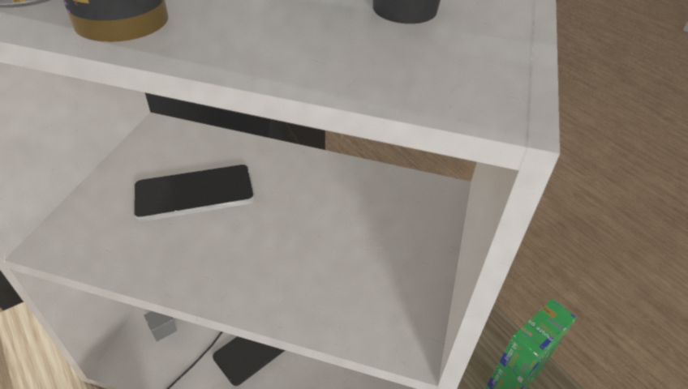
depth reading for the block @ 160,325 ... 79.8 cm
distance the block @ 160,325 to the phone @ 192,192 ... 28.2 cm
the spot at 131,359 depth (from camera) ... 79.3 cm
the phone @ 192,192 observed depth ... 63.9 cm
the spot at 370,378 to the box @ 531,348 depth separation ... 13.7 cm
